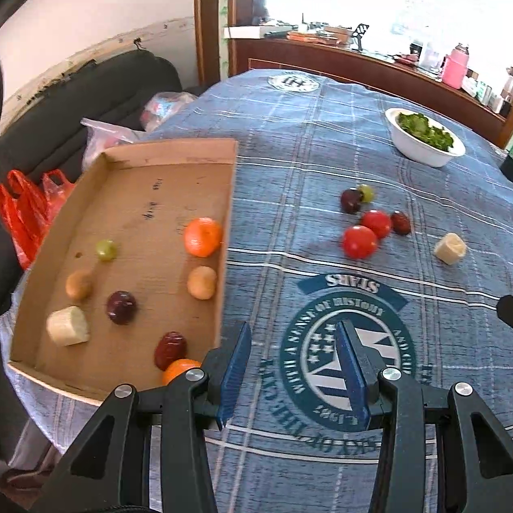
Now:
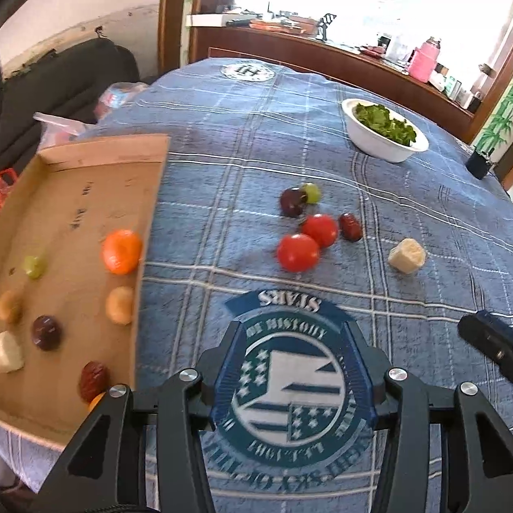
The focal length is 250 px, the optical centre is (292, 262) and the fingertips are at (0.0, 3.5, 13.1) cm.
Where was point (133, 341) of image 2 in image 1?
[218, 313]
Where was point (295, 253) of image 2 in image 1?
[358, 243]
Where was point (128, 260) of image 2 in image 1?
[211, 244]
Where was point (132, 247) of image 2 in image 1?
[214, 232]
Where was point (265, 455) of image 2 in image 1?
[329, 418]
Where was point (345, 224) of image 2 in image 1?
[396, 220]
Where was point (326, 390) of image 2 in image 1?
[383, 361]
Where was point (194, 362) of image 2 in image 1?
[270, 333]
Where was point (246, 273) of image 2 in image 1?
[315, 259]
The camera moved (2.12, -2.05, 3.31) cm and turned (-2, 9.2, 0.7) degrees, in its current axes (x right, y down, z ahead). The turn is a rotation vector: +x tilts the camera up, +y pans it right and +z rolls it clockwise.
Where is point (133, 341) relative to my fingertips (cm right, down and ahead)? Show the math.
In image 1: (218, 313)
Lens distortion: too large to triangulate
Depth ≈ 12.5 cm
Right of the camera ≈ -9.8 cm
Down from the camera ≈ 4.9 cm
From the fingertips = (right, down, depth) - fingertips = (-9.8, 4.9, 12.5) - (0.0, 3.5, 13.1) = (-9.8, 1.4, -0.6) cm
Between the fingers? no
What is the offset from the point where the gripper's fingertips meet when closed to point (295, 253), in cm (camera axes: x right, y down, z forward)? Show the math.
In image 1: (358, 243)
Lens distortion: too large to triangulate
Depth ≈ 19.9 cm
Right of the camera = (x - centre x) × depth / focal length = (295 - 292) × 19.9 / 250 = 0.2 cm
Down from the camera = (y - centre y) × depth / focal length = (253 - 262) × 19.9 / 250 = -0.7 cm
From the fingertips = (right, down, depth) - fingertips = (0.2, -0.7, 19.9) - (0.0, 3.5, 13.1) = (0.2, -4.2, 6.8) cm
Between the fingers? no
